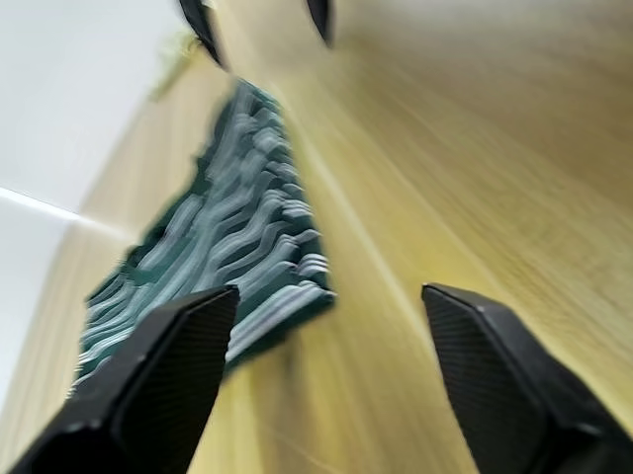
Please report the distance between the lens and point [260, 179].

20.0 cm

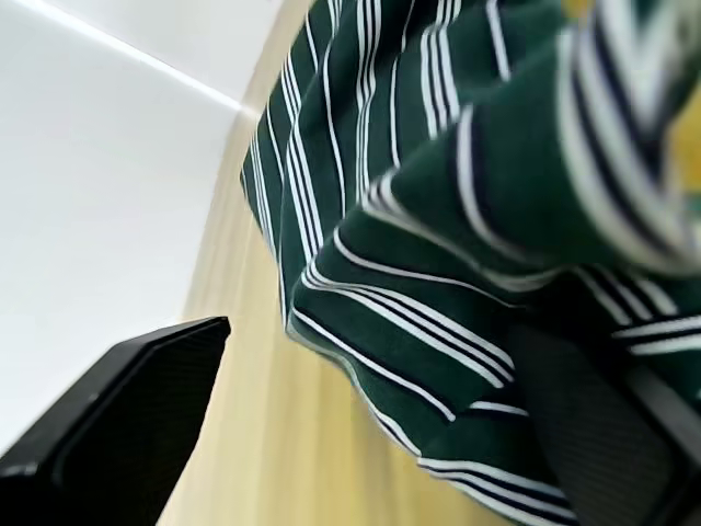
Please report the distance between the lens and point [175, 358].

7.1 cm

